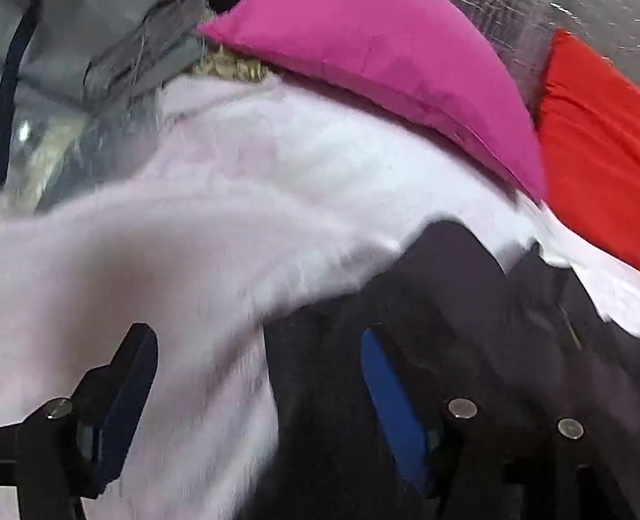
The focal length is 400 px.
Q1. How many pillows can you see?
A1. There are two pillows in view.

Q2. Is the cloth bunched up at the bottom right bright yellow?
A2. No, the cloth at the bottom right is black or very dark grey.

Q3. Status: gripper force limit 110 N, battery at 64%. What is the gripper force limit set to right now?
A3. The gripper force limit is set to 110 N.

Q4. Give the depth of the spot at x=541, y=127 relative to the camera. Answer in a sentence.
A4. The picture puts the spot at x=541, y=127 at a depth of 57.7 centimeters.

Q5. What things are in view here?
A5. I can see a pink pillow, a red pillow, a white sheet, a dark cloth, some clear plastic and grey material at the top left, and the gripper's black and blue fingers.

